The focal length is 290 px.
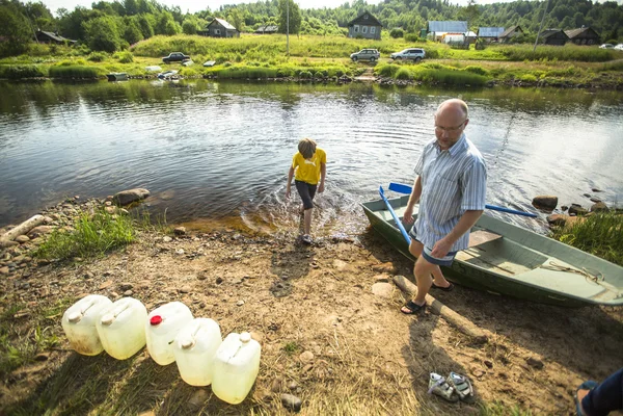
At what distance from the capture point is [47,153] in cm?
1252

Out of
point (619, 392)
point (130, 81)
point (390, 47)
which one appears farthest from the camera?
point (390, 47)

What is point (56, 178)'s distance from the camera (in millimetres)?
10188

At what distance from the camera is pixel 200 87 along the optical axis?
3222 cm

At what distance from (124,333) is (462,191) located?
376 cm

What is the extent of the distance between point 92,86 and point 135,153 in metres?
28.1

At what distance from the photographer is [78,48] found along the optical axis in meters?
60.8

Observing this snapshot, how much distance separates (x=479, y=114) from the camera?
1953 centimetres

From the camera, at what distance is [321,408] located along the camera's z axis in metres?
2.84

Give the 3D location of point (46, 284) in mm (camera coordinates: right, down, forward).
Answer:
(-4079, 1173, 4512)

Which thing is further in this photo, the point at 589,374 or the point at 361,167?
the point at 361,167

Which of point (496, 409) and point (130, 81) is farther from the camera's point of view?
point (130, 81)

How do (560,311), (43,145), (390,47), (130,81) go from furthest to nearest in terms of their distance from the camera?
(390,47) → (130,81) → (43,145) → (560,311)

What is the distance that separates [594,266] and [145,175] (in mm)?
12035

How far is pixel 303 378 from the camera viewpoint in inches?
123

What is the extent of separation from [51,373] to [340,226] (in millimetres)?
5629

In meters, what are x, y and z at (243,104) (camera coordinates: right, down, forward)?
(-5.38, -8.17, 23.20)

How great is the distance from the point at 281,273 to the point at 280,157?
7.83 m

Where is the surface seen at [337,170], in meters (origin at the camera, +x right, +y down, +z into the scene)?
(0.99, -1.41, 10.93)

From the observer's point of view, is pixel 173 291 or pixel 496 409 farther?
pixel 173 291

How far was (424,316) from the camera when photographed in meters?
4.05

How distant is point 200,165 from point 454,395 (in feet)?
35.0

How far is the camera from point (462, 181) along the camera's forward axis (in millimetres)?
2941
